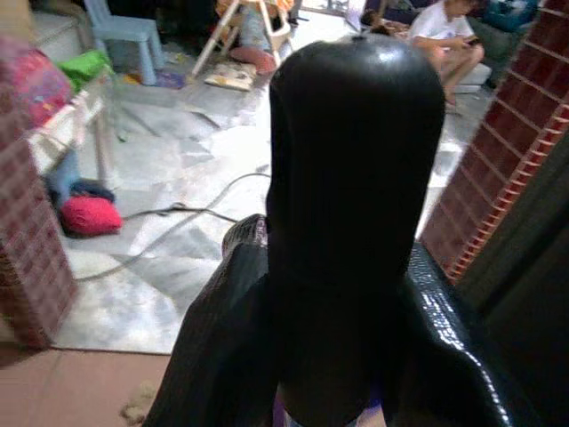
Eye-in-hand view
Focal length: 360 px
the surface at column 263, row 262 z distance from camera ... 68 millimeters
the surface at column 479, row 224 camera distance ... 695 millimeters
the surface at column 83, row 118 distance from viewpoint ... 966 millimeters
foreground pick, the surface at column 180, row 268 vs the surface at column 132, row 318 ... the surface at column 132, row 318
